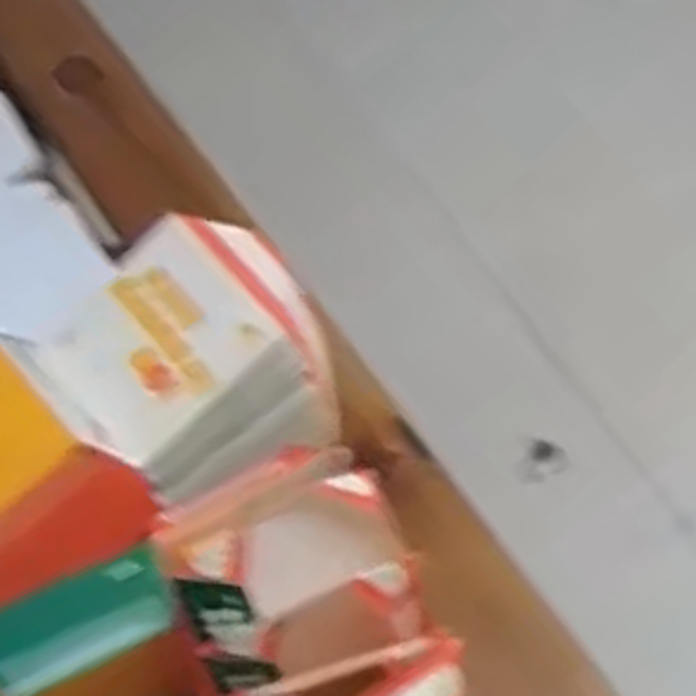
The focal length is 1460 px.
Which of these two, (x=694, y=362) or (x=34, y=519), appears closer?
(x=34, y=519)

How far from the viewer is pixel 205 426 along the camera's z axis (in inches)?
32.24

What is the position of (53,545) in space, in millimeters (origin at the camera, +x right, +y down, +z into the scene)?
(-147, 100, 750)

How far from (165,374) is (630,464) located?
732mm

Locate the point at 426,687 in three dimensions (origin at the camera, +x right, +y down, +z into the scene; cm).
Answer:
(3.4, 15.0, 64.0)

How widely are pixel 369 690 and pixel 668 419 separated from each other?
882 mm

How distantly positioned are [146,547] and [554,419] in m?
0.756

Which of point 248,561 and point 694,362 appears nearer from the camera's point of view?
point 248,561

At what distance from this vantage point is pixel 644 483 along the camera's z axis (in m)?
1.419

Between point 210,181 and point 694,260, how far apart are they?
0.536 m

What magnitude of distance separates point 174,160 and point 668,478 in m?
0.556

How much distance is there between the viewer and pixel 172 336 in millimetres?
846

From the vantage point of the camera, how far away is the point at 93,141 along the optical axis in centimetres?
128.5

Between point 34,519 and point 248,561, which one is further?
point 34,519

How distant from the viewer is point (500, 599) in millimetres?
821

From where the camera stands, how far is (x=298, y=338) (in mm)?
848

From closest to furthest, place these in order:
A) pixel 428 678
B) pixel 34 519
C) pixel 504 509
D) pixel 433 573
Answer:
pixel 428 678 → pixel 34 519 → pixel 433 573 → pixel 504 509

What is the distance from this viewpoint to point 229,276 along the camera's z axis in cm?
82.4

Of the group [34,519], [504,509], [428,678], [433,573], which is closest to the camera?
[428,678]

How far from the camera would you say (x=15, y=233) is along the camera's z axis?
1.060m

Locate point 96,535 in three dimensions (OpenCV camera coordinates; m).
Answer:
(-0.127, 0.095, 0.753)

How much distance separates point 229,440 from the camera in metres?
0.839

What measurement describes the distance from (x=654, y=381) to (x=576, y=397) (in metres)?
0.101
